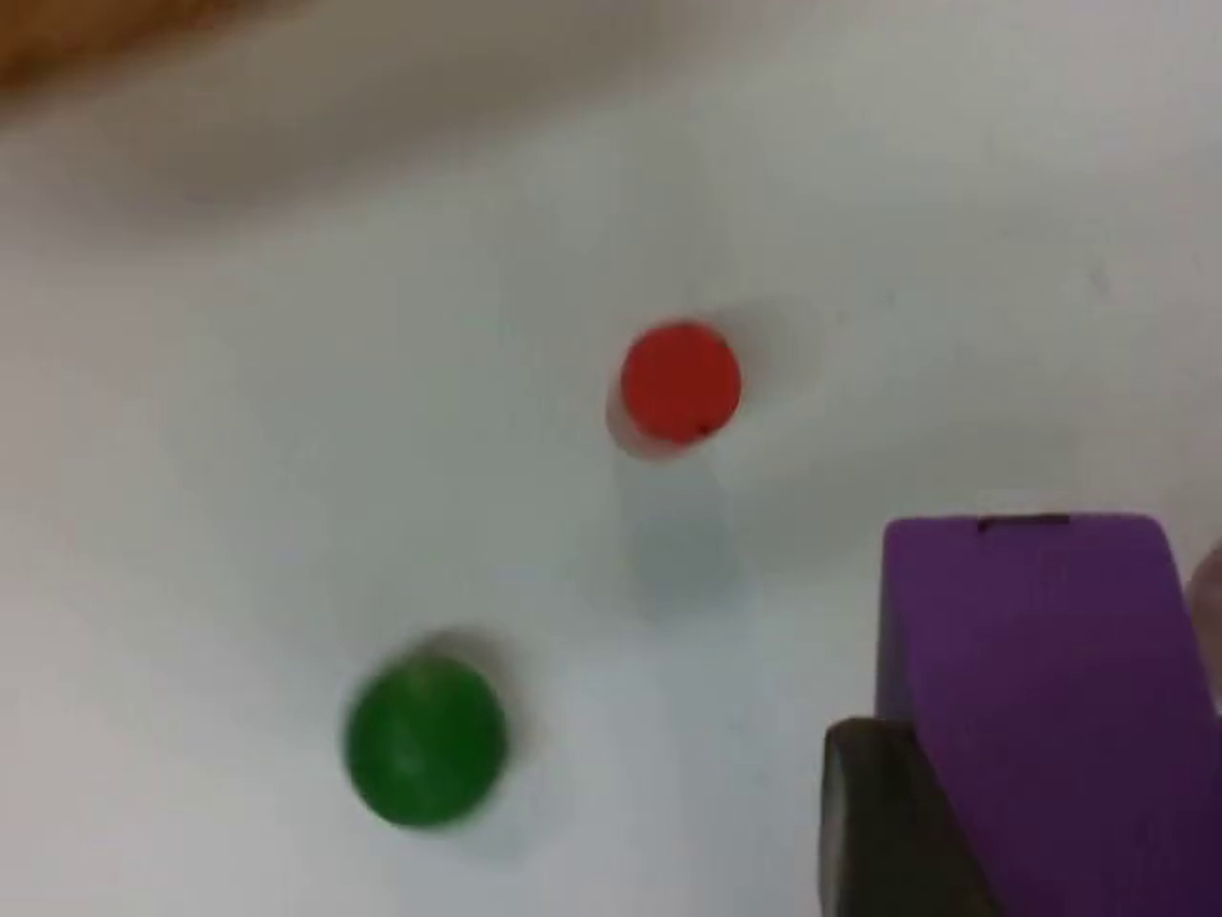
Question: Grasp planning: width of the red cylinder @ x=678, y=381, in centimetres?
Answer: 3.0

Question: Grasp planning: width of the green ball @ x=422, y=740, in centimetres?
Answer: 4.4

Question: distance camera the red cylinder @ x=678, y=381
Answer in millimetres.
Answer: 278

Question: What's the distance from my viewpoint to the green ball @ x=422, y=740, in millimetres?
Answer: 293

